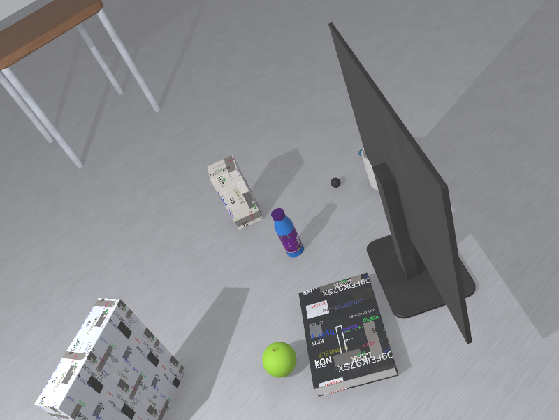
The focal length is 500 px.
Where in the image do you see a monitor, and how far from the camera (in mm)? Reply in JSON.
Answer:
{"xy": [407, 207], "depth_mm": 852}

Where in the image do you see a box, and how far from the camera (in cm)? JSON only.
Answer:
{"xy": [235, 192], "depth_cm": 125.7}

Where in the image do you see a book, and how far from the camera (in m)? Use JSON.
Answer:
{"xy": [345, 336], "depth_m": 0.958}

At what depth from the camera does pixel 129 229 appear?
1510mm

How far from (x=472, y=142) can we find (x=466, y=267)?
0.403m

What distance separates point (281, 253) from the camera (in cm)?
122.0

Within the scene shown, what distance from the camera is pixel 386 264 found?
107.4 cm

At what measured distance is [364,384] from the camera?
0.909m

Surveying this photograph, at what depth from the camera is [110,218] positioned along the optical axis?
158.9cm

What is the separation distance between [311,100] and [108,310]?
1052 mm

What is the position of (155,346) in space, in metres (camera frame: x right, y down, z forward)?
(-0.246, 0.269, 0.982)

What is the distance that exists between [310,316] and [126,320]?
361 millimetres

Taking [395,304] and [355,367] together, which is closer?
[355,367]

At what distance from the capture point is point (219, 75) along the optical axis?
2.081m

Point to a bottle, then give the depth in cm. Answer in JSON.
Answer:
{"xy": [287, 233], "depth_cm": 114.1}

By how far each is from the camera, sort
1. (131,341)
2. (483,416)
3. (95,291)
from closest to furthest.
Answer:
(483,416) → (131,341) → (95,291)

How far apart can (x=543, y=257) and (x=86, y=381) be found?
34.28 inches

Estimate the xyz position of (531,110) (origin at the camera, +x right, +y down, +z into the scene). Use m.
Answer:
(0.650, -0.257, 1.280)

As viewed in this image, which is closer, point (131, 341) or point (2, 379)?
point (131, 341)

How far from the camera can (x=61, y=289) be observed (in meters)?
1.413

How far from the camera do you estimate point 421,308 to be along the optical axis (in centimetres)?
97.0
